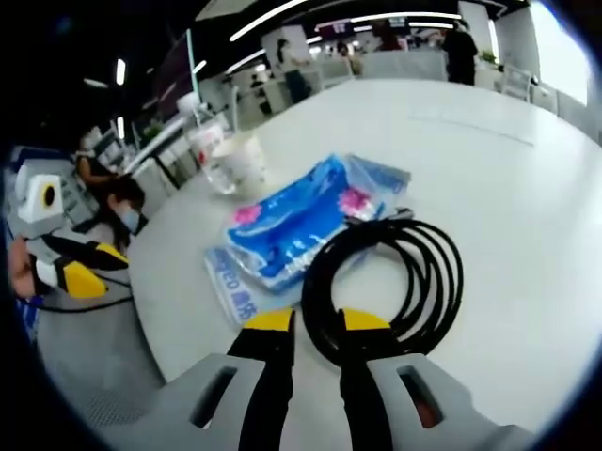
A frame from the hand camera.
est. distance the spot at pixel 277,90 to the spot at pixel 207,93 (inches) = 63.9
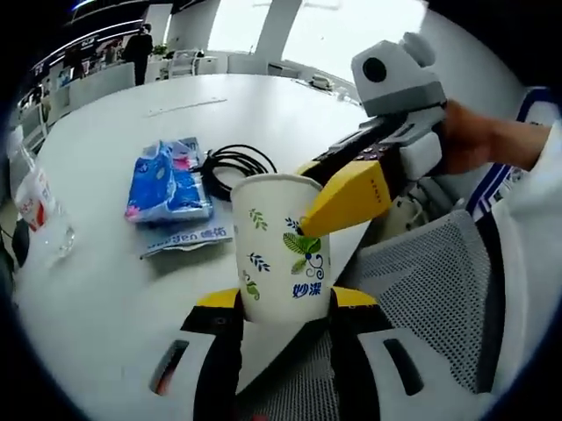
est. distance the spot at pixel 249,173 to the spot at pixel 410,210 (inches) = 94.5
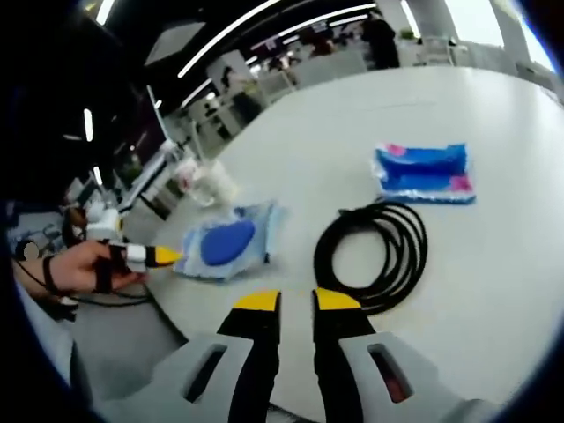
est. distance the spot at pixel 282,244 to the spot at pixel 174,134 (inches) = 186.5
